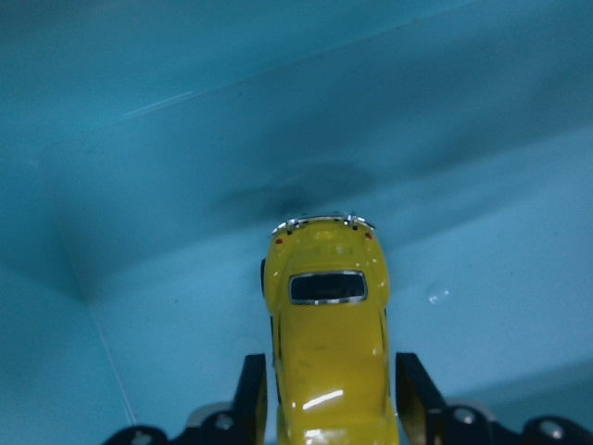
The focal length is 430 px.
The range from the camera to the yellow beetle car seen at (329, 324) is 136 mm.
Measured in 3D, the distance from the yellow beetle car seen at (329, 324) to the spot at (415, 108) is 95 mm.
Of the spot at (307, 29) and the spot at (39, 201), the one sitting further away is the spot at (39, 201).
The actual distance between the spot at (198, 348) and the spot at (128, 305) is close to 37 mm.
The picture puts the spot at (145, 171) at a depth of 183 mm.
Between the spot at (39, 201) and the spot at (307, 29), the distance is 132 mm.
